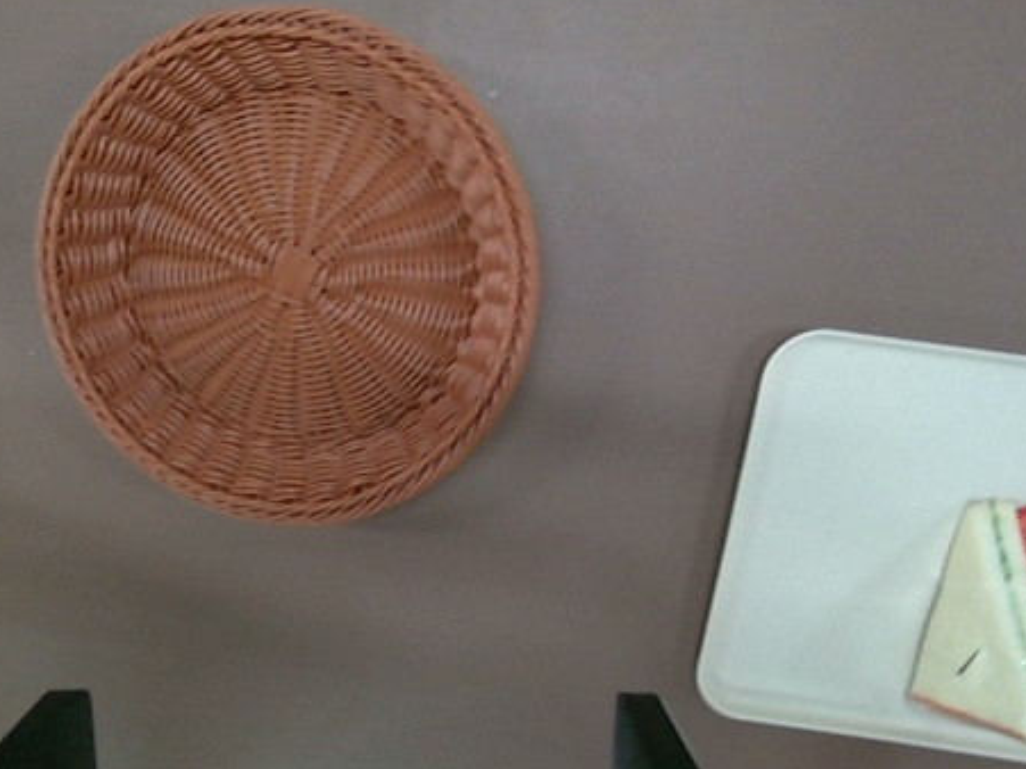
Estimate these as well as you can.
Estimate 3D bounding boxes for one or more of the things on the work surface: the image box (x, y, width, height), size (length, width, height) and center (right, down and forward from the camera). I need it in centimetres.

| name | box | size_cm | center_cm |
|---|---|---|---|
| brown wicker basket | [39, 9, 500, 514] | [27.9, 27.7, 5.9] | [-13.0, -6.4, 51.9] |

